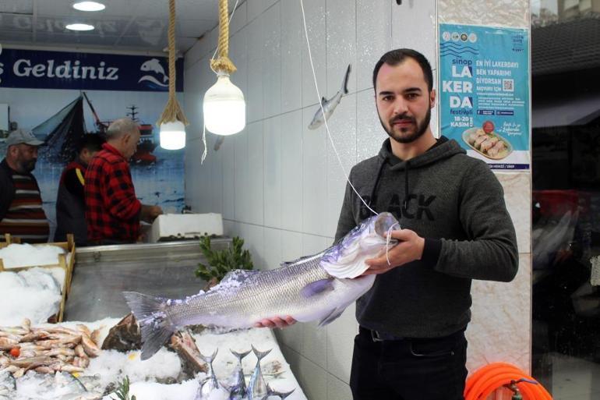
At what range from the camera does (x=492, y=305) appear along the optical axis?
322cm

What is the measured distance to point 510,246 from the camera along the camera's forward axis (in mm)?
2051

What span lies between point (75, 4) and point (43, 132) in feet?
7.89

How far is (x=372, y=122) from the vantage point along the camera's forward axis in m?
3.66

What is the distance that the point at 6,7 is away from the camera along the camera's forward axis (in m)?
6.25

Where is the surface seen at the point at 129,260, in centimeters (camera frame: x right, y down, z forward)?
(-141, 50, 536)

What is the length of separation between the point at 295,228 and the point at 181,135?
147 cm

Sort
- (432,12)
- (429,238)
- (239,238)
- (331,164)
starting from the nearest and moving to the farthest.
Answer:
(429,238) < (432,12) < (331,164) < (239,238)

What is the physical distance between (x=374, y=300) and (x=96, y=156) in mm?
4239

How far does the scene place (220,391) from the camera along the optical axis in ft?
10.7

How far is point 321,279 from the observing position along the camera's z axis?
225 centimetres

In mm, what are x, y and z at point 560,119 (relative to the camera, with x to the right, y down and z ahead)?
(1420, -437, 3516)

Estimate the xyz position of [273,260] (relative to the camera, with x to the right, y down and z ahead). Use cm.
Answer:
(-22, 49, 532)

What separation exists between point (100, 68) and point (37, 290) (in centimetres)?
459

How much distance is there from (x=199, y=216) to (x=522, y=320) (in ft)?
10.9

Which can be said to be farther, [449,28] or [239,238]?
[239,238]

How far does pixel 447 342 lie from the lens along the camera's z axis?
2.29m

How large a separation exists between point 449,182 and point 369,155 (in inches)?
59.4

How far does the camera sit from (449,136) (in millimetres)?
3148

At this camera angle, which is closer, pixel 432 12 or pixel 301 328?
pixel 432 12

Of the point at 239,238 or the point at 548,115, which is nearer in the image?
the point at 548,115

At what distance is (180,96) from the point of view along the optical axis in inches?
350

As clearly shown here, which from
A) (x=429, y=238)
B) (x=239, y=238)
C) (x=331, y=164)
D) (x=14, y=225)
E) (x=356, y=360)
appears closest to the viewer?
(x=429, y=238)
